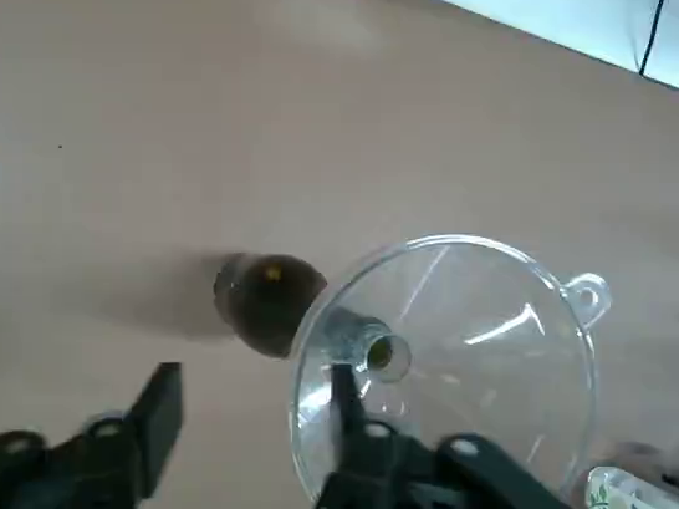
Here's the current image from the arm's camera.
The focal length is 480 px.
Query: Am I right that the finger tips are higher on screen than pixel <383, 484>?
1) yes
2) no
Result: 1
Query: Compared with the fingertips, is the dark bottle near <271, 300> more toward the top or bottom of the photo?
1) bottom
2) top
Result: 2
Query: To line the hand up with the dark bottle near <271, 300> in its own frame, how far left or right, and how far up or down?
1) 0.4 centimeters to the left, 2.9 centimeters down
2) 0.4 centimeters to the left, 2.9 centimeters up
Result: 1
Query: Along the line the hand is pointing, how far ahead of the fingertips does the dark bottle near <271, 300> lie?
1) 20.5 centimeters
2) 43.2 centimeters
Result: 1
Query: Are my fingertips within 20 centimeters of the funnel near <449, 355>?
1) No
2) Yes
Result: 2
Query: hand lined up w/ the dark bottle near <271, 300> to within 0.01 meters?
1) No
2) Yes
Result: 1
